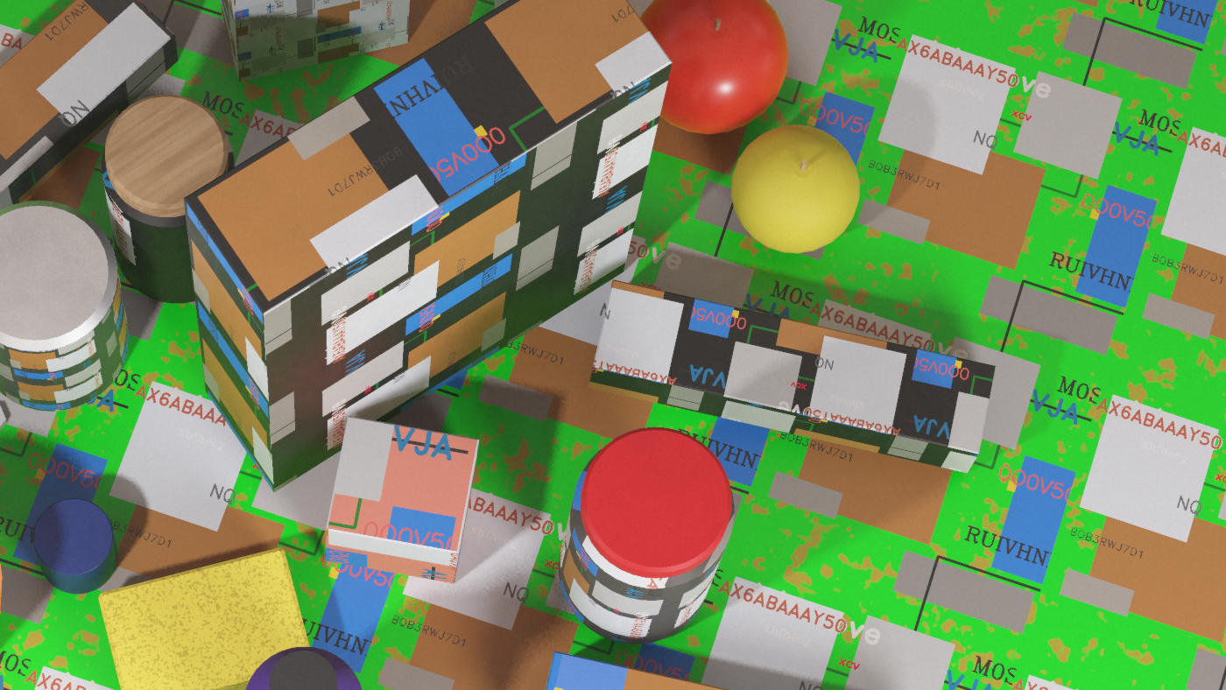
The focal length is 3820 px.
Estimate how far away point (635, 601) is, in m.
1.771
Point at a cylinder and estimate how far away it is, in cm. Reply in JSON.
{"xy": [75, 545], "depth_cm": 181.6}
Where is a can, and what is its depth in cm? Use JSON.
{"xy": [58, 307], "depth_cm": 177.7}
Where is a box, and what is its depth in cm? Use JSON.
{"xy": [400, 499], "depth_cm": 181.1}
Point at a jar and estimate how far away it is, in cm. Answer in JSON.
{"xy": [645, 535], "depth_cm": 173.0}
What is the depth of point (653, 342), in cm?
186.8
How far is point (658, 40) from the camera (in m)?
1.888
